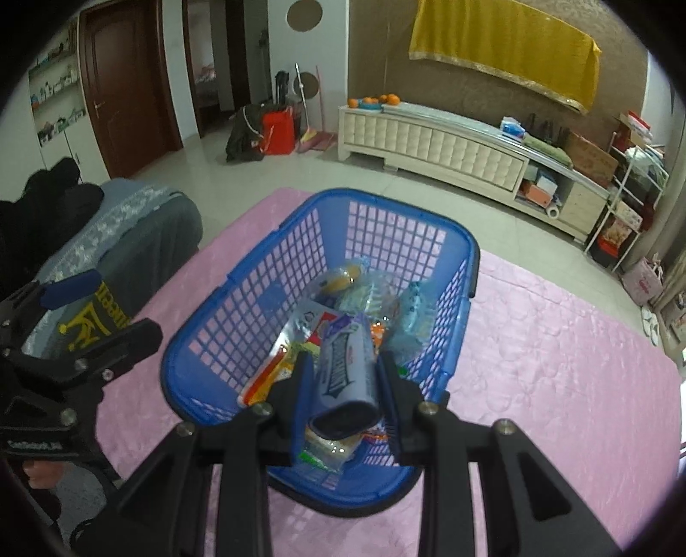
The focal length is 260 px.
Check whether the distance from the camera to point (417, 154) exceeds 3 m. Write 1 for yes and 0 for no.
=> 0
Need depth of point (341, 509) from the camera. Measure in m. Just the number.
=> 0.100
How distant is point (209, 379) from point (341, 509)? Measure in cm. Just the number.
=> 14.5
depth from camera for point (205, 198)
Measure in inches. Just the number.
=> 53.7
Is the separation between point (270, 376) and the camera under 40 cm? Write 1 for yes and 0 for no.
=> 1
